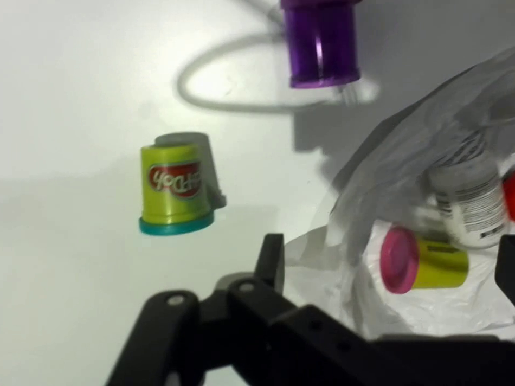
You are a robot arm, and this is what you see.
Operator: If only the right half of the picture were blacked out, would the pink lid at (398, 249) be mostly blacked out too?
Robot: Yes.
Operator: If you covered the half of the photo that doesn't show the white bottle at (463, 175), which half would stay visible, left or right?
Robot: Right.
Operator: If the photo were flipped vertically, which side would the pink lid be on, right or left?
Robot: Right.
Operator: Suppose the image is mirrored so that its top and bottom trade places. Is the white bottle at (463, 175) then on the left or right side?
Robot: Right.
